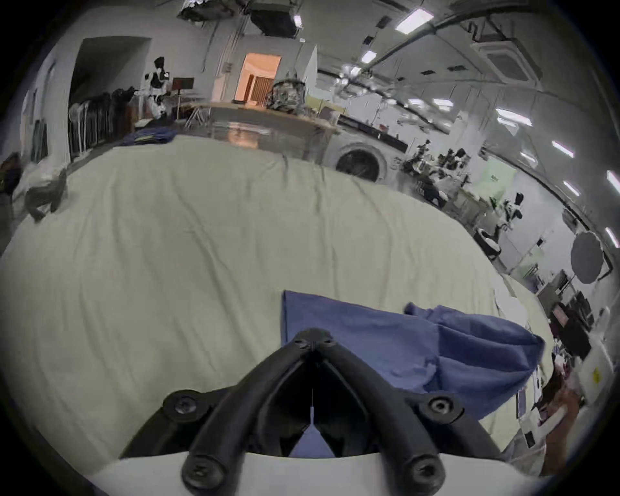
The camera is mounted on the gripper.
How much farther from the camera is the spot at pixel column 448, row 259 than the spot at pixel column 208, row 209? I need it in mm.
176 millimetres

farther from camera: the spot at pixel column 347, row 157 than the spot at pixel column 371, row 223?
yes

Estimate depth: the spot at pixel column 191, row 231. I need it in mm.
276 millimetres

